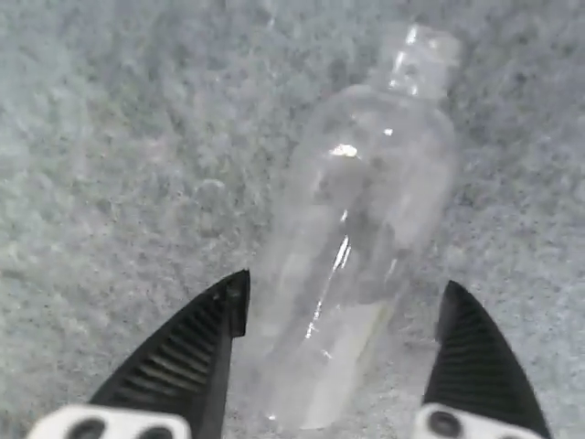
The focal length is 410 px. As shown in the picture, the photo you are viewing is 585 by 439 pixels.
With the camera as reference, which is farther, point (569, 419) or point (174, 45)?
point (569, 419)

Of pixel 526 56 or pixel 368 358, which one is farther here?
pixel 368 358

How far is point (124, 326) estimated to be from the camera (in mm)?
158

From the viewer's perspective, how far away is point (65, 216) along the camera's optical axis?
0.141 metres

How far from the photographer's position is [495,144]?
0.132 meters

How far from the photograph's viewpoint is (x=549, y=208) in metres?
0.141

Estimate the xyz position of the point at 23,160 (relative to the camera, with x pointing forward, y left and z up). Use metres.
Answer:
(0.134, 0.090, 0.019)

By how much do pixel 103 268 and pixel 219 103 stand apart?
0.073 metres

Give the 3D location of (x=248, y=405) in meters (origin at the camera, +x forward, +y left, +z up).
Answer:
(0.173, 0.022, -0.077)

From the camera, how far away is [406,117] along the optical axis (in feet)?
0.402

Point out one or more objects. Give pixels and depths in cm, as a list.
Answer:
- tabletop (111,137): 13.1 cm
- uncapped bottle (365,210): 13.0 cm

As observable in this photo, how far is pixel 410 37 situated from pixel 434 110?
2.3cm

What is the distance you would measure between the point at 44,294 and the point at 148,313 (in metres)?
0.038

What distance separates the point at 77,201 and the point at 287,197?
0.231 ft

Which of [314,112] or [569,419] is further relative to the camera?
[569,419]

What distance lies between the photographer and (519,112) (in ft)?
0.421

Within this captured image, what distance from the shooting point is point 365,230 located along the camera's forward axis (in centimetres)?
13.3

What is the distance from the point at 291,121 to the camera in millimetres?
129
